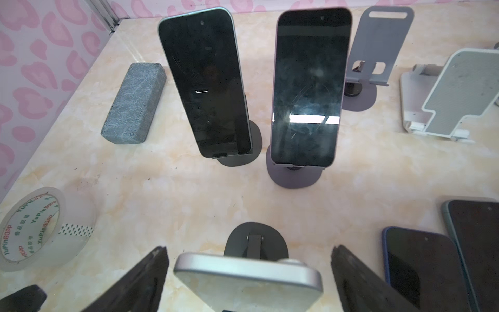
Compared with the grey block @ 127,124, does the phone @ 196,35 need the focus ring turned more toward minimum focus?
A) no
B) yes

B

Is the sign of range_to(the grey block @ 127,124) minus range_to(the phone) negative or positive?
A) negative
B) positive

B

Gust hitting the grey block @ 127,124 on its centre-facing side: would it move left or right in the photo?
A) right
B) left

B

